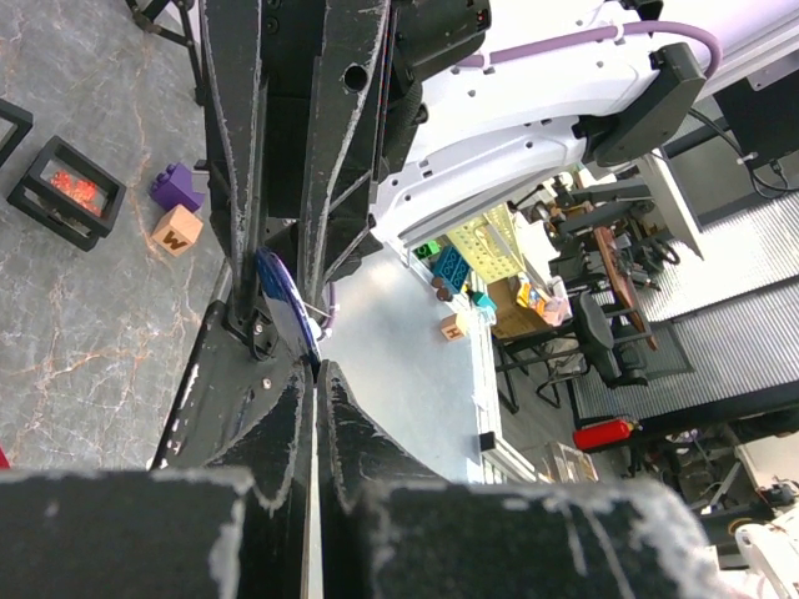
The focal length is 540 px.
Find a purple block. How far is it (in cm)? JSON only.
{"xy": [172, 192], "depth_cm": 50.3}
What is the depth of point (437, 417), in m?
0.768
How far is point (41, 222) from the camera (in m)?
0.410
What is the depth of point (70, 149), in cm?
43.3
